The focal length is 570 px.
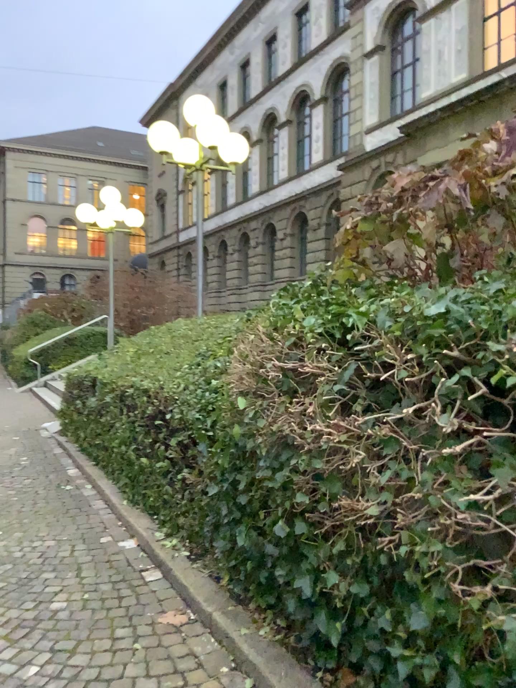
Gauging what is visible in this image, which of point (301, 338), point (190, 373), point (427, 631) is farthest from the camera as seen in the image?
point (190, 373)

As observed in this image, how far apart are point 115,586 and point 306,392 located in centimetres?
164

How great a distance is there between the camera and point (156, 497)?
403cm

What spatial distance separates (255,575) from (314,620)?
1.65 ft

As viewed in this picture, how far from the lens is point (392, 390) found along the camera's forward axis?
2115 mm

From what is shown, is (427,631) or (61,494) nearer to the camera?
(427,631)

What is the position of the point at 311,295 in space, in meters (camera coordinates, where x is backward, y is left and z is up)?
(-2.88, -0.28, 0.21)

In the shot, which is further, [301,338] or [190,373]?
[190,373]

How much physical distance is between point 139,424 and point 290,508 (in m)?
2.53

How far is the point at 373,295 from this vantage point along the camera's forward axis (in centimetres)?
242

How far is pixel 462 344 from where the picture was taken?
6.05ft

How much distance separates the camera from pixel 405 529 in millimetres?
1790

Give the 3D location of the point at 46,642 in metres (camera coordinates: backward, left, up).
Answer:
(-2.64, 0.98, -1.42)

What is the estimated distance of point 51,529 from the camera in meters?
4.07

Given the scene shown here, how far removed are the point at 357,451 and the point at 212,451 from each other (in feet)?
3.68

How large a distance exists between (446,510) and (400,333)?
0.62 m

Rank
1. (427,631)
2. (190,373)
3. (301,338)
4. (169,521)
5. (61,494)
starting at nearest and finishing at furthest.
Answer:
1. (427,631)
2. (301,338)
3. (169,521)
4. (190,373)
5. (61,494)

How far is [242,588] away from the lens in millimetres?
2773

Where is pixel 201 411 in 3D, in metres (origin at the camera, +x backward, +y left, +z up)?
(-3.78, 0.37, -0.50)

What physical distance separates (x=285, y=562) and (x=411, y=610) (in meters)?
0.81

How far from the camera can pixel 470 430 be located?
171cm

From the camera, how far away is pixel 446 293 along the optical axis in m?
2.00
